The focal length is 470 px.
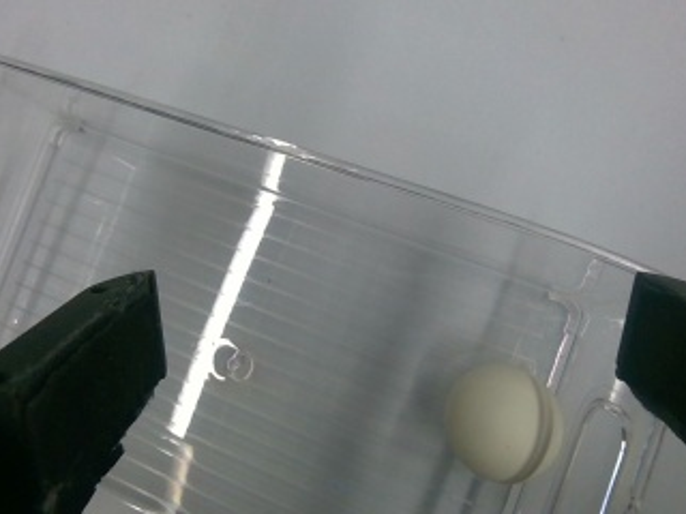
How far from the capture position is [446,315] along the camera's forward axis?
0.19 metres

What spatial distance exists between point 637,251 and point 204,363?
18.8 centimetres

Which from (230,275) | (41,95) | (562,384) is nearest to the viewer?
(562,384)

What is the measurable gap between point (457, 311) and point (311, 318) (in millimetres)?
62

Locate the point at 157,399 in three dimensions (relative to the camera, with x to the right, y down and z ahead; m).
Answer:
(-0.082, 0.063, 0.207)

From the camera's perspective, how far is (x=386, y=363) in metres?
0.19

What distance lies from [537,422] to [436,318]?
5.7cm

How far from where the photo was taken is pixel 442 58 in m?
0.20

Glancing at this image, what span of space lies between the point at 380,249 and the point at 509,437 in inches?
3.44

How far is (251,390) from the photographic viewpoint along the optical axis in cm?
20.1

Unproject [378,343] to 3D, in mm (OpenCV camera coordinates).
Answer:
(15, 37, 195)

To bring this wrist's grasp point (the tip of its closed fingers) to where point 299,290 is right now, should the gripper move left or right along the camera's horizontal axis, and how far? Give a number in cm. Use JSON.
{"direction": "left", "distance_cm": 3.1}

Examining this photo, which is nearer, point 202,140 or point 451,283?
point 451,283

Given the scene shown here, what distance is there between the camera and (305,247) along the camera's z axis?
0.20 meters

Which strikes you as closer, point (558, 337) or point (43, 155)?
point (558, 337)

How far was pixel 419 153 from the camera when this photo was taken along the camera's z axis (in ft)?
0.66

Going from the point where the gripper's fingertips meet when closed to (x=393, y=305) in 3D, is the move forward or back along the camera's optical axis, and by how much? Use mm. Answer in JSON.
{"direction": "forward", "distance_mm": 83}

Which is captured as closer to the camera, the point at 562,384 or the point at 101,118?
the point at 562,384

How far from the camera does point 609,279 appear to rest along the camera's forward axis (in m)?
0.18

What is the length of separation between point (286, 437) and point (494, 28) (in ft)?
0.65

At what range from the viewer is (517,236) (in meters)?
0.19

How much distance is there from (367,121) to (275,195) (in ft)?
0.17

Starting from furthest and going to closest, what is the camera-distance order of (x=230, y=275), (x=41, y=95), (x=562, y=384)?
(x=41, y=95)
(x=230, y=275)
(x=562, y=384)

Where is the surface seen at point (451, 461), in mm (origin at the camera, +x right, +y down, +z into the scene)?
(44, 83, 188)

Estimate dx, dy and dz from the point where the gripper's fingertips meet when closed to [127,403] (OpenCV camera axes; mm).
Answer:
(-46, 17, -38)

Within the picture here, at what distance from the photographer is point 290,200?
206mm

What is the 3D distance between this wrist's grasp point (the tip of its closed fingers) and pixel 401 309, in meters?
0.09
